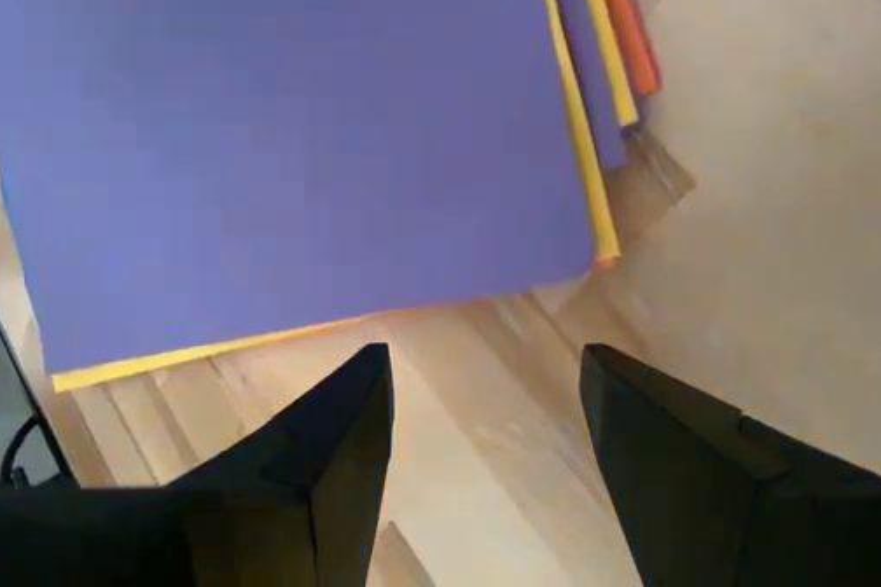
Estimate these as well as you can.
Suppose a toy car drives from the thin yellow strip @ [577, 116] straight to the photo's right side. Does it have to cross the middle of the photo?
no
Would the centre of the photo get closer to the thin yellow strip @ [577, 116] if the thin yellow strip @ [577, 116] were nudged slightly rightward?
no
